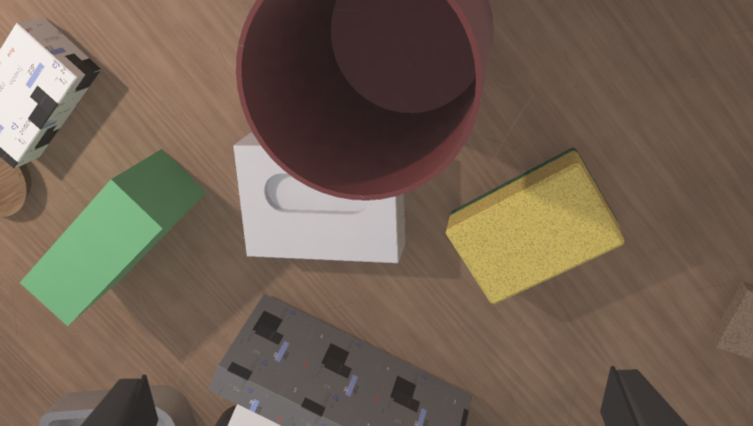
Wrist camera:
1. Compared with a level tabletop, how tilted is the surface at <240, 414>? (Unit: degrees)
0 degrees
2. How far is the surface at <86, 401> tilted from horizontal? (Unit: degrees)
90 degrees
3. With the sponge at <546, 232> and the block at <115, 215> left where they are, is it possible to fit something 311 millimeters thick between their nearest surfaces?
No
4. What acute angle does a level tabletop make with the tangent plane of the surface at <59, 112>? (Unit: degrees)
90 degrees
